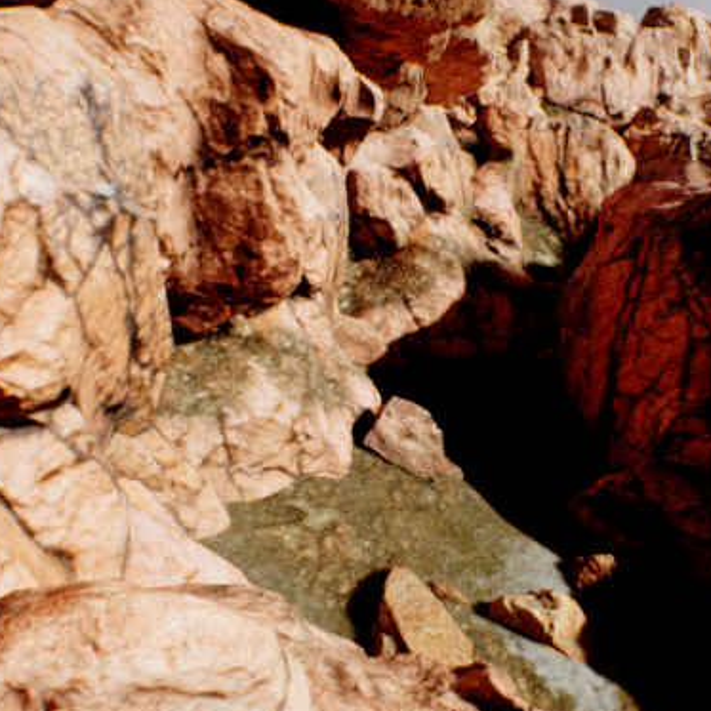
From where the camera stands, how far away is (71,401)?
1024 cm

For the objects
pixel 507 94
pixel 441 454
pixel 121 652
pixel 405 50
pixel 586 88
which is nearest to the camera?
pixel 121 652

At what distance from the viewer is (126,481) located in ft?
45.7

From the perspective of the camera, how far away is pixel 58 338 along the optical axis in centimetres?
938

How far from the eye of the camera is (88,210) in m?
9.98

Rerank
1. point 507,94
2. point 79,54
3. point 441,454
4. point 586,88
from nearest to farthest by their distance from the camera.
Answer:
point 79,54 < point 441,454 < point 507,94 < point 586,88

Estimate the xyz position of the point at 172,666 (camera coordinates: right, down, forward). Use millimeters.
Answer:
(-1589, 2762, 5353)

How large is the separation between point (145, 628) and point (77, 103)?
811cm

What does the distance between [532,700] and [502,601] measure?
2.39 metres

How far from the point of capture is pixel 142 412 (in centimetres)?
1434

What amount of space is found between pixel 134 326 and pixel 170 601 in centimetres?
733

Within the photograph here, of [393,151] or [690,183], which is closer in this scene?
[690,183]

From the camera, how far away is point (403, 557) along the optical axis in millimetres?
15791

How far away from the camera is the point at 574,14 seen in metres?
58.4

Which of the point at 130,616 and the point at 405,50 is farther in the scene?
the point at 405,50

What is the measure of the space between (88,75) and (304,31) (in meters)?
11.8

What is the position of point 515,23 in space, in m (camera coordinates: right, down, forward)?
(15.06, -30.01, 58.03)

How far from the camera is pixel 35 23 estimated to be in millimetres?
11156

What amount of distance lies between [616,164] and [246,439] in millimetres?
38635

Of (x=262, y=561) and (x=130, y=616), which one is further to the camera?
(x=262, y=561)

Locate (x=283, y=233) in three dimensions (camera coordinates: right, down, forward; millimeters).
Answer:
(-1737, -3016, 16436)

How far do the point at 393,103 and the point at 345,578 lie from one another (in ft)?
81.8

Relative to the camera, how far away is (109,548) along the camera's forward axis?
10.3 metres
